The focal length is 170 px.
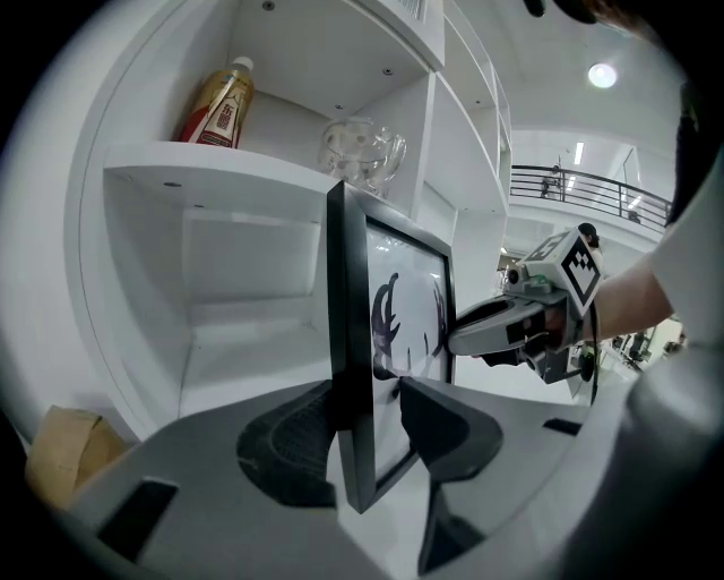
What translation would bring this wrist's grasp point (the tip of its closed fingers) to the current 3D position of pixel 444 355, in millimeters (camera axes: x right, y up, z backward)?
(70, -8, -44)

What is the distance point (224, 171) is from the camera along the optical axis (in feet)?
0.230

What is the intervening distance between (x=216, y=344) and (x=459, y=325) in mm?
384

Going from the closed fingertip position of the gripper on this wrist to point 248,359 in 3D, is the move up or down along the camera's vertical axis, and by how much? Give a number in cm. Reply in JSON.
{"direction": "down", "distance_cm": 5.7}

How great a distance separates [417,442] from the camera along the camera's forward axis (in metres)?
0.081

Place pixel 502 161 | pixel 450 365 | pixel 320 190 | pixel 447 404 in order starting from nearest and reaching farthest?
pixel 447 404, pixel 320 190, pixel 450 365, pixel 502 161

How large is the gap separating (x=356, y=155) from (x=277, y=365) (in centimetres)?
30.4

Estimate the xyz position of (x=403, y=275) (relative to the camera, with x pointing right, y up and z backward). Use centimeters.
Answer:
(2.8, 1.2, -12.3)

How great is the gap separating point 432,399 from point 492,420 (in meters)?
0.033

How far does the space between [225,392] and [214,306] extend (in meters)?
0.170

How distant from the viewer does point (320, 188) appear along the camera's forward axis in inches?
4.38

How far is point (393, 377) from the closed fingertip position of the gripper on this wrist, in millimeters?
13

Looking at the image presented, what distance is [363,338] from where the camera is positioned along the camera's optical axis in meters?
0.096

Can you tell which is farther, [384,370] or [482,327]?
[482,327]

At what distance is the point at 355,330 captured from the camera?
0.092 m

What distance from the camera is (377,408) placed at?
9.9cm

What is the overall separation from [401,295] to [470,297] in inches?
31.13

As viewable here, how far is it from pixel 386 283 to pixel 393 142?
0.164 meters

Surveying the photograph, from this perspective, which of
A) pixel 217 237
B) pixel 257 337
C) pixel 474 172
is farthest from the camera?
pixel 474 172

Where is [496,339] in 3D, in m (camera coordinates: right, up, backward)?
(0.120, -0.043, -0.131)

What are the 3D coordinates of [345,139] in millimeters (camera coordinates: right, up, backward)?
(-19, 152, -136)

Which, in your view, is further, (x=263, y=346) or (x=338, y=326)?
(x=263, y=346)

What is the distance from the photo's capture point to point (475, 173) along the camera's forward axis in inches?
15.47

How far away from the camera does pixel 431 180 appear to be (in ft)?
1.718

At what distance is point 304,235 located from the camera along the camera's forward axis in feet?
1.118

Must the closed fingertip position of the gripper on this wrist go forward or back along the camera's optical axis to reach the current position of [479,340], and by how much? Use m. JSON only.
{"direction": "forward", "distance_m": 0.028}

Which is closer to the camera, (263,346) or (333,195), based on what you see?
(333,195)
